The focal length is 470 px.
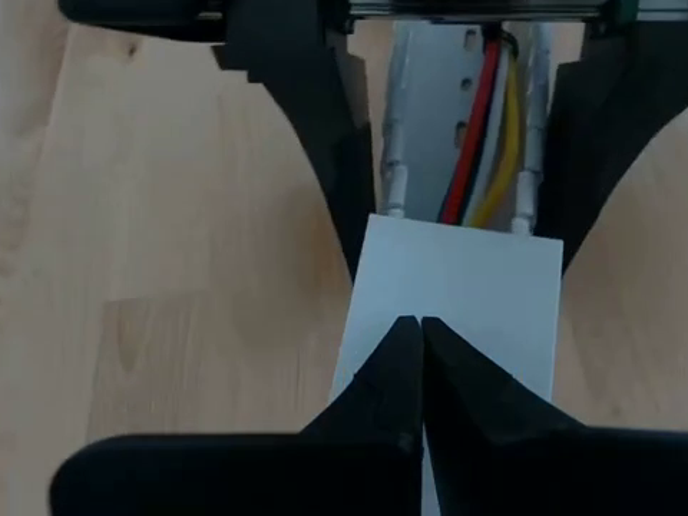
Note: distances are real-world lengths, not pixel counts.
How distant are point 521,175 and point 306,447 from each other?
0.388 ft

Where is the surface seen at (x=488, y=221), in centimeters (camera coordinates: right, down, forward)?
(4.2, -1.1, 13.4)

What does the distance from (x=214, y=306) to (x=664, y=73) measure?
0.15 metres

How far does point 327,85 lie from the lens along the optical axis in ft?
0.35

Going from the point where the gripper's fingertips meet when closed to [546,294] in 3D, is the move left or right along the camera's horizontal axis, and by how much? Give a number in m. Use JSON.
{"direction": "right", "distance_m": 0.035}

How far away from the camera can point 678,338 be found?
0.15 m

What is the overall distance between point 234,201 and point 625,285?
0.15 metres

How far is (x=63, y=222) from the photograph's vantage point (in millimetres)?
196

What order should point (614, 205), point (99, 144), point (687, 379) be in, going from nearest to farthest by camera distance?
1. point (687, 379)
2. point (614, 205)
3. point (99, 144)

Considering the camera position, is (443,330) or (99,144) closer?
(443,330)

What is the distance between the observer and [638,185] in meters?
0.17

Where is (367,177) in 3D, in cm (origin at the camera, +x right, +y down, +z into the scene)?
(0.7, -2.3, 13.0)

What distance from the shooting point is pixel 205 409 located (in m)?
0.16

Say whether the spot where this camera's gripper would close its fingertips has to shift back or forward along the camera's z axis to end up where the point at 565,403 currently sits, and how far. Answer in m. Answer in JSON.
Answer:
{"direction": "forward", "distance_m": 0.038}

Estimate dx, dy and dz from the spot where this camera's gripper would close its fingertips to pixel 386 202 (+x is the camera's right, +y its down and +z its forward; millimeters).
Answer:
(-4, -35, 27)

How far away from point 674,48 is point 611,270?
0.09m

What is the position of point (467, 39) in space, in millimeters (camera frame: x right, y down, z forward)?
(40, -70, 147)

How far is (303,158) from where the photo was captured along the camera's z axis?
189mm

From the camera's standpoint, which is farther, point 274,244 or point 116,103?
point 116,103

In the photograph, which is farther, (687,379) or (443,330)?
(687,379)

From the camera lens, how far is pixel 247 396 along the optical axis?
0.532 ft

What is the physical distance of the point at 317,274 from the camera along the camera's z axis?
0.567 feet

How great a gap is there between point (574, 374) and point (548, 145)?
0.246ft

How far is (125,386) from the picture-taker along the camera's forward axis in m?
0.17

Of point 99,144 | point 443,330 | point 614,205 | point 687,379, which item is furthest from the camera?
point 99,144

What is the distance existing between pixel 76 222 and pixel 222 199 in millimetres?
62

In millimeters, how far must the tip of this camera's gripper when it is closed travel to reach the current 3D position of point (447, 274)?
21
